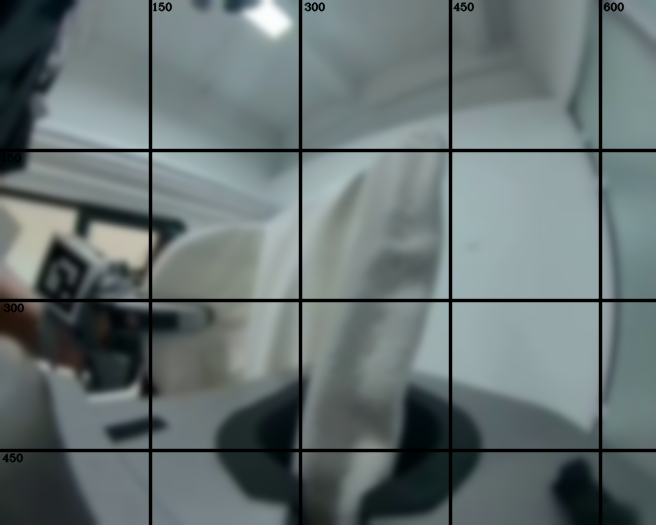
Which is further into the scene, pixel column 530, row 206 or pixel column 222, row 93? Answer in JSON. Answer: {"value": "pixel column 222, row 93"}
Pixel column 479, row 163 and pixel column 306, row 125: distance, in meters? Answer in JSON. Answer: {"value_m": 2.32}
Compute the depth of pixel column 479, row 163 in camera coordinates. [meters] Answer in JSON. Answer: {"value_m": 1.14}
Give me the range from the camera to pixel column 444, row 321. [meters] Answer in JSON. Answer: {"value_m": 1.21}
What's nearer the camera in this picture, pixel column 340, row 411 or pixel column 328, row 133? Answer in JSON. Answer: {"value": "pixel column 340, row 411"}
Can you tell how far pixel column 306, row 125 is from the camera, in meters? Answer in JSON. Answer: {"value_m": 2.54}
